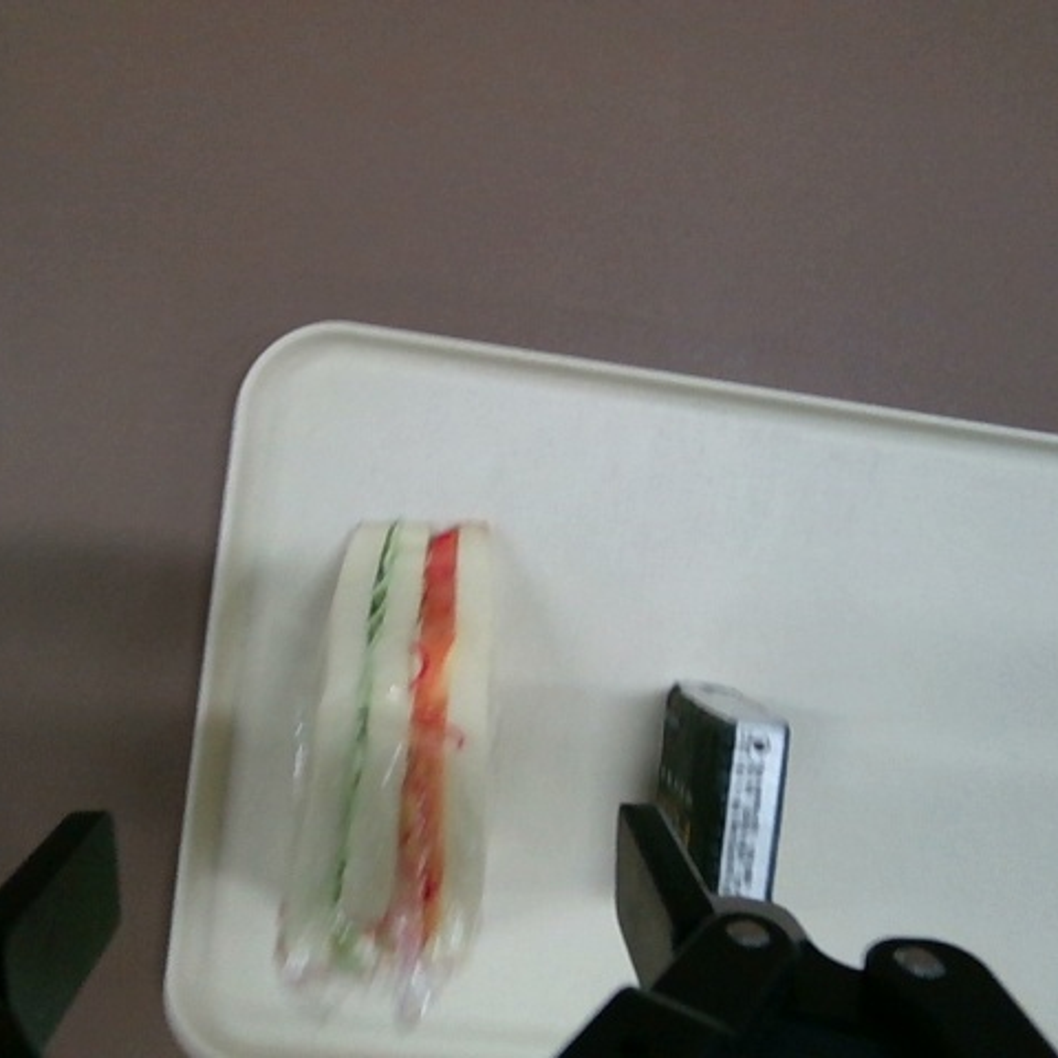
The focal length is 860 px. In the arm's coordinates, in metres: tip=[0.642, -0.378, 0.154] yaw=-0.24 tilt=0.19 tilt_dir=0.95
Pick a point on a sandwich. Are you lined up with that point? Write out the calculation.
Sandwich: at (393, 761)
Spot straight below the gripper: (420, 728)
Offset right in the image ≈ -0.007 m
Offset up in the image ≈ -0.008 m
Image right, in the arm's axes = (cos(yaw), sin(yaw)) = (cos(-0.24), sin(-0.24)) = (0.971, -0.238)
Image up, in the arm's axes = (-sin(yaw), cos(yaw)) = (0.238, 0.971)
Move = offset right × image right + offset up × image up = -0.007 × (0.971, -0.238) + (-0.008) × (0.238, 0.971) = (-0.009, -0.006) m
New position = tip + move = (0.642, -0.378) + (-0.009, -0.006) = (0.633, -0.384) m
Length of the move = √((-0.009)² + (-0.006)²) = 0.011 m
Lined up (within 0.02 m)? 0.011 < 0.02, so yes
